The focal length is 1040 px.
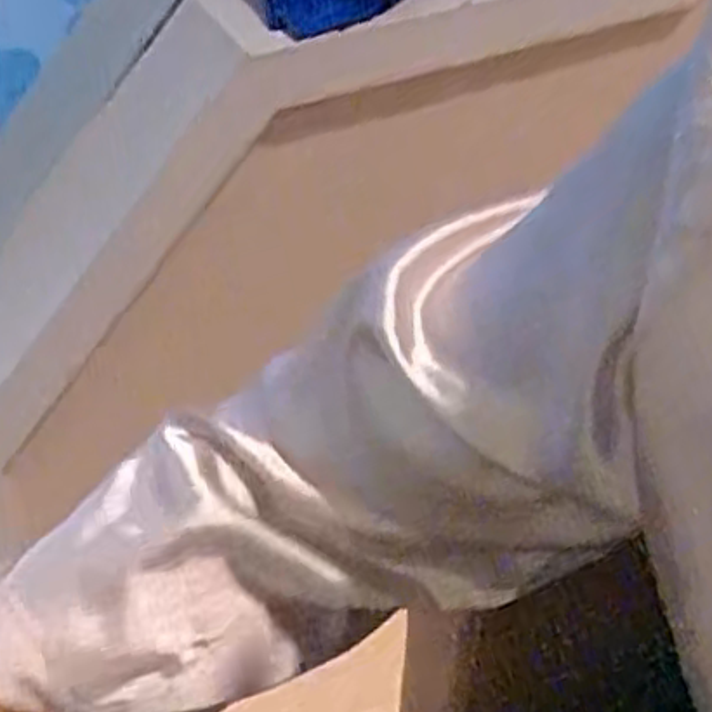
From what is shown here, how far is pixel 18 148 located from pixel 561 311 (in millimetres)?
829

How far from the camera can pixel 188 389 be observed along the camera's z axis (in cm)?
97.7

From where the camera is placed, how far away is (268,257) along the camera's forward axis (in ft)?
2.93

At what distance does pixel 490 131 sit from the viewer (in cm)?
83.7

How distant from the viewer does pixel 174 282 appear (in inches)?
33.72

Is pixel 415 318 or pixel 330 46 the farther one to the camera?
pixel 330 46

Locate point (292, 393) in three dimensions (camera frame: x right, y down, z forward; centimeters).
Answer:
(-2.2, 1.3, 35.9)

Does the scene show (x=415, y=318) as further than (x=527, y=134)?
No

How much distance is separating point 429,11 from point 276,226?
219 millimetres

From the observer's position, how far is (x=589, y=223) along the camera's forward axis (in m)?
0.29

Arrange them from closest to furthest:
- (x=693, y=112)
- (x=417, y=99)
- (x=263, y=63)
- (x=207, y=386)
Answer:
1. (x=693, y=112)
2. (x=263, y=63)
3. (x=417, y=99)
4. (x=207, y=386)

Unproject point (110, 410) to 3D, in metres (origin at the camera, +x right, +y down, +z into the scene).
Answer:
(-0.220, 0.049, 0.932)

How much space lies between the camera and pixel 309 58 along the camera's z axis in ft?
2.36

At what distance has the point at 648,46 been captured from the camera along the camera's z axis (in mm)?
860

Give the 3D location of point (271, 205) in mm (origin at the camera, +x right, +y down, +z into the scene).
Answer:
(-68, -121, 834)

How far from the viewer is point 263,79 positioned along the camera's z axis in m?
0.71

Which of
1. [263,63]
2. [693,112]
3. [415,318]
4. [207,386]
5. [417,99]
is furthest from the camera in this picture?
[207,386]

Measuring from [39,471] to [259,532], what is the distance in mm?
634

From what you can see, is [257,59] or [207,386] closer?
[257,59]

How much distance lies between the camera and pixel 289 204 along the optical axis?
33.09 inches

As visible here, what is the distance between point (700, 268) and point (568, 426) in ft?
0.21

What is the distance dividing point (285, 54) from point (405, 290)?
1.411 feet

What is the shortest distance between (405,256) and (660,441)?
0.11 m
